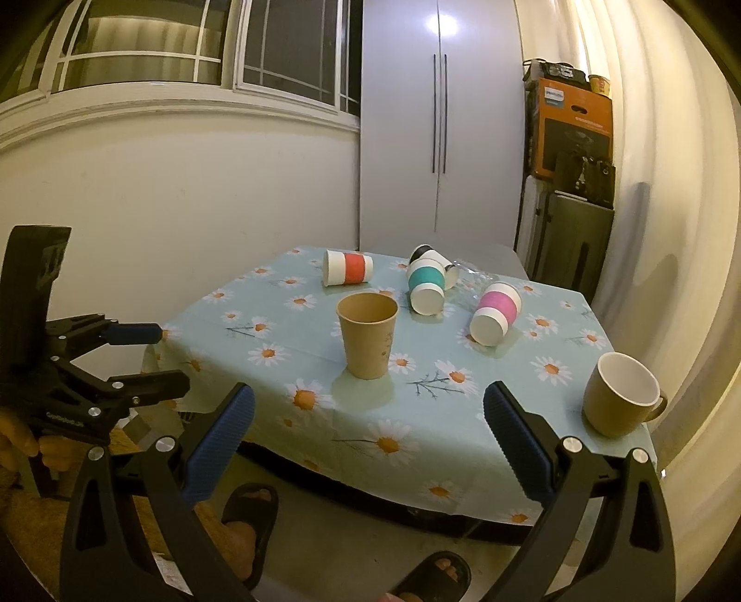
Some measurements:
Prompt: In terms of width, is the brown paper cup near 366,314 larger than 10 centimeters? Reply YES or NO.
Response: NO

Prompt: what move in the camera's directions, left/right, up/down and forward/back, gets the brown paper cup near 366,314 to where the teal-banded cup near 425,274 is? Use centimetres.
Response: Right 10.0 centimeters / up 6.4 centimeters / forward 12.7 centimeters

